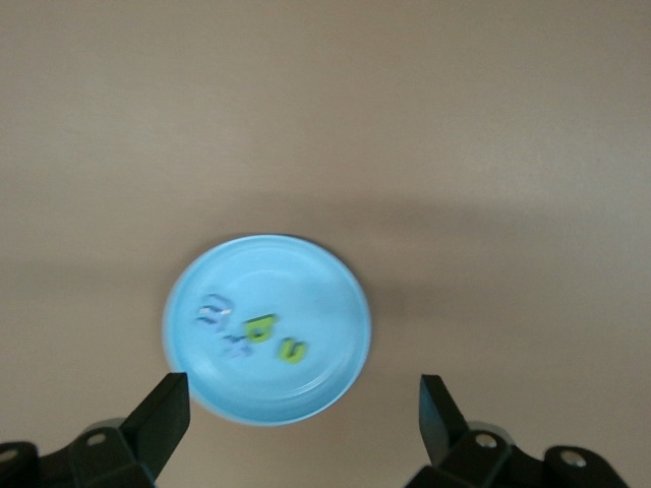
The blue plate seen at (268, 324) — how far ahead of the fingertips along the approach axis? (in cm)
Answer:
23.3 centimetres
The gripper needs to line up with the blue plate seen at (268, 324); what side-to-side move does that take? (in cm)
Answer:
Left by 5.2 centimetres
